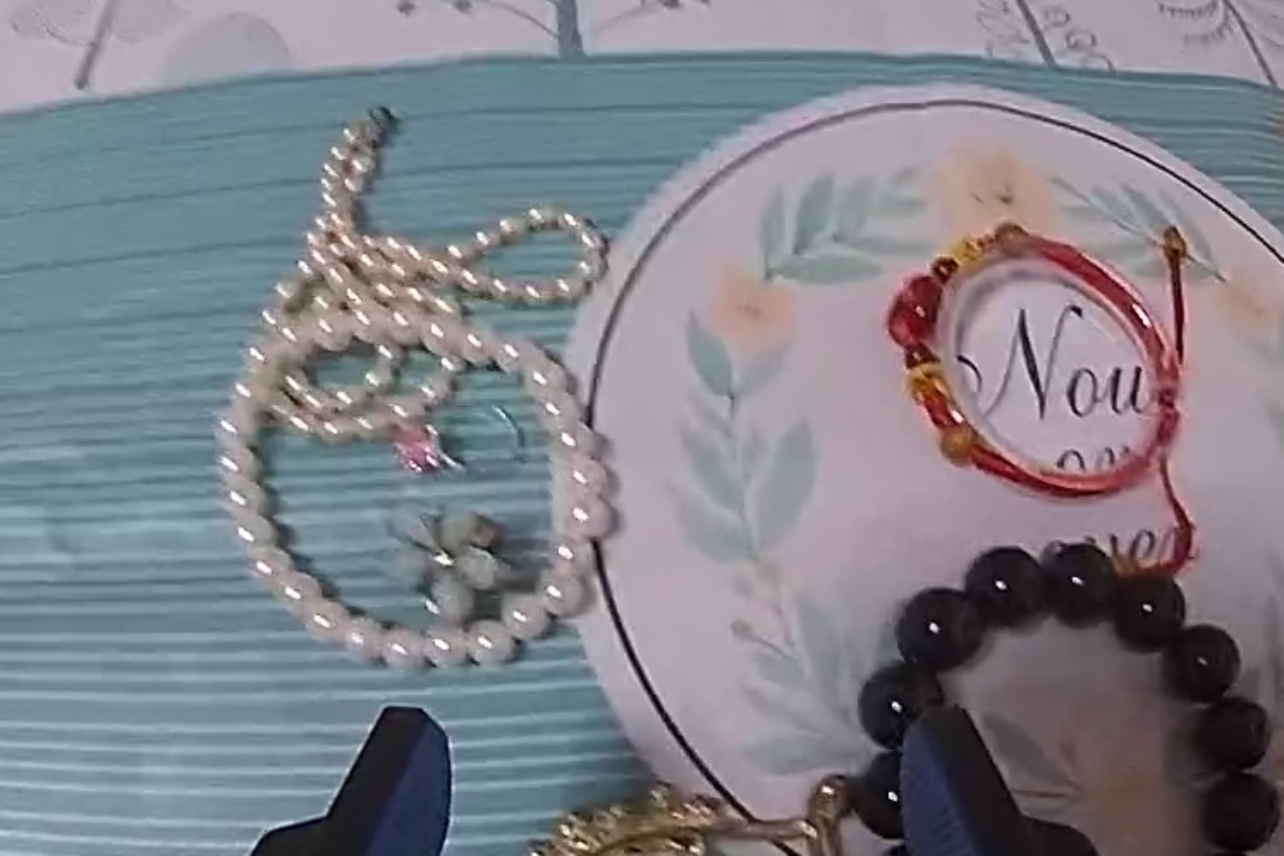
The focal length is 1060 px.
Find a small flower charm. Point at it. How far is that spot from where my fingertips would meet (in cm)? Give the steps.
Where the fingertips would meet: at (674, 712), depth ≈ 13.1 cm
Small flower charm: at (444, 559), depth ≈ 18.4 cm
Forward = object depth − fingertip depth = 18.4 − 13.1 = 5.3 cm
Right of the fingertips ≈ -4.1 cm
Down from the fingertips ≈ -1.3 cm
Straight-line distance = √(forward² + right² + down²) = √(5.3² + (-4.1)² + (-1.3)²) = 6.8 cm
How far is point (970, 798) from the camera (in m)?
0.099
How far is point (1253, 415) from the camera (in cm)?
21.7
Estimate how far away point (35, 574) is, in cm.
17.6
